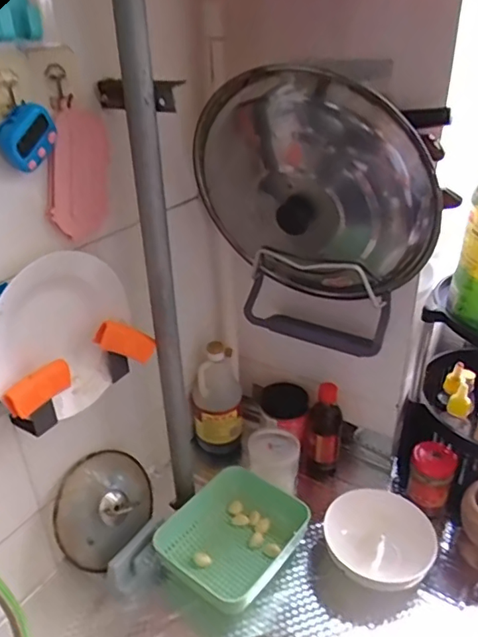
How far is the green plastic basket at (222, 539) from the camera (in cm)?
77.7
